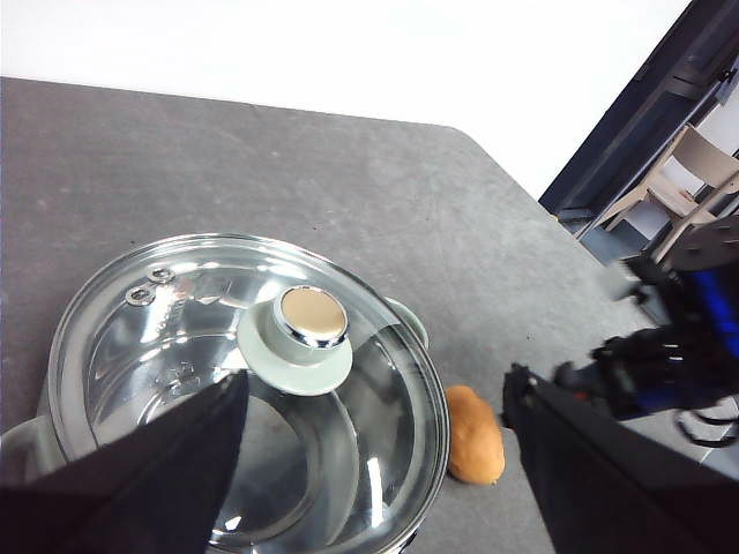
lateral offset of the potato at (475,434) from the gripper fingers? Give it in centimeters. 8.8 cm to the right.
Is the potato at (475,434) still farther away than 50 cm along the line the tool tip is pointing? No.
